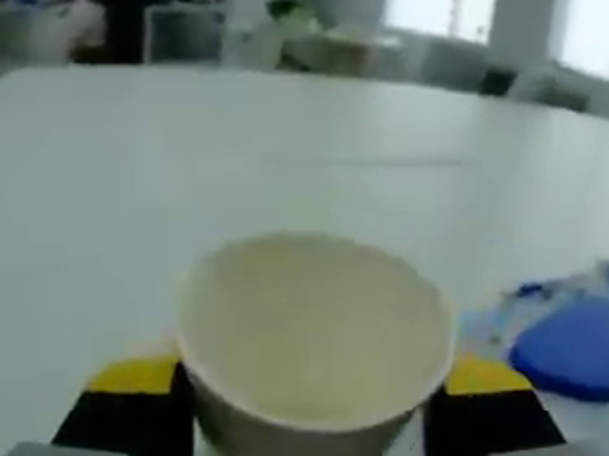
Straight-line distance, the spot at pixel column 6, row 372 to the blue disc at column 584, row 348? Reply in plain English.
Taking depth into account, the spot at pixel column 6, row 372 and the blue disc at column 584, row 348 are 28.3 cm apart.
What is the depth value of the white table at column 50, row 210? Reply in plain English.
The camera is separated from the white table at column 50, row 210 by 26.5 cm.
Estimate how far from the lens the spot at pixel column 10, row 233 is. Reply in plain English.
The depth of the spot at pixel column 10, row 233 is 22.9 cm.
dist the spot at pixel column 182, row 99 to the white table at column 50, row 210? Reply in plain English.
The direct distance between the spot at pixel column 182, row 99 and the white table at column 50, row 210 works out to 38.7 cm.
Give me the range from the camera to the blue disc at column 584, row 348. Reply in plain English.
In this image, the depth of the blue disc at column 584, row 348 is roughly 18.6 cm.
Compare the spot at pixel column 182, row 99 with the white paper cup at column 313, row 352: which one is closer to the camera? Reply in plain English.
In this photo, of the spot at pixel column 182, row 99 and the white paper cup at column 313, row 352, the one closer to the camera is the white paper cup at column 313, row 352.
